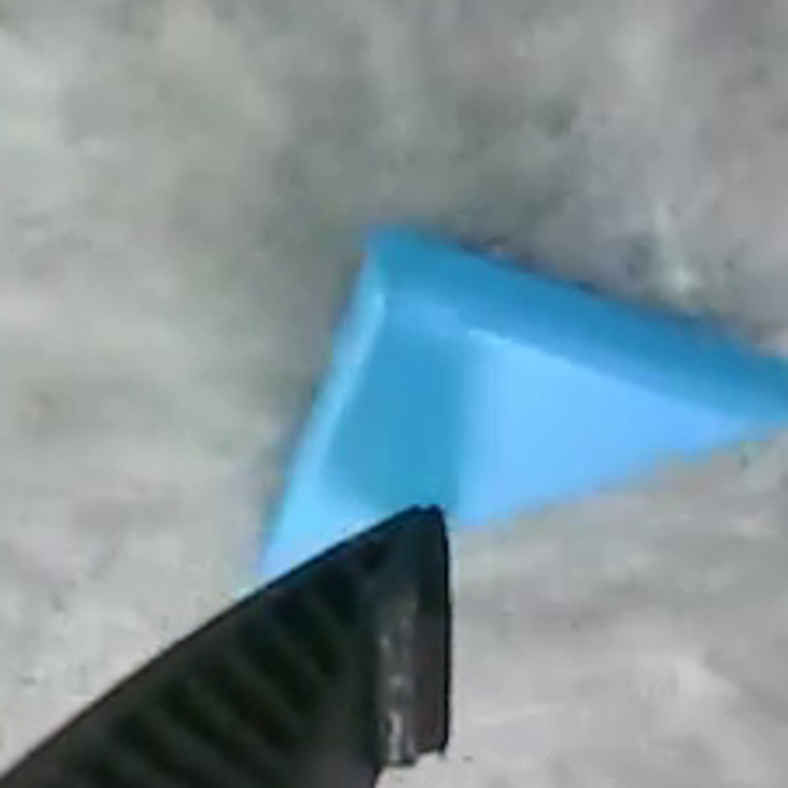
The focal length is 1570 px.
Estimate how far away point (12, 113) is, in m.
0.123
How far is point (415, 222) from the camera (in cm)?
12.5
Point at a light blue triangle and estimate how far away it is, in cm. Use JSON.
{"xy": [495, 408], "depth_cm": 12.5}
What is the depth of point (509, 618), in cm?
14.1
